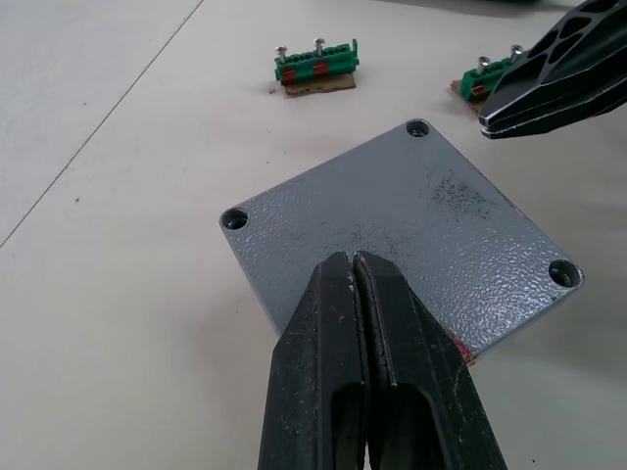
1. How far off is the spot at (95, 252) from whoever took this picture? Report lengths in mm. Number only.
180
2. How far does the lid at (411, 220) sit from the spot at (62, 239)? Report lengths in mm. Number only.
167
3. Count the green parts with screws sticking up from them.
Two green parts
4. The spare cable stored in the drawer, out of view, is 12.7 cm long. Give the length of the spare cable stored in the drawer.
The spare cable in the drawer is 12.7 cm long.
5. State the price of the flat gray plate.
Can't tell from the photo
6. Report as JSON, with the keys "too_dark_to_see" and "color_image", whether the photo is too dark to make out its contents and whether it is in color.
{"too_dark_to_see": false, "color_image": true}
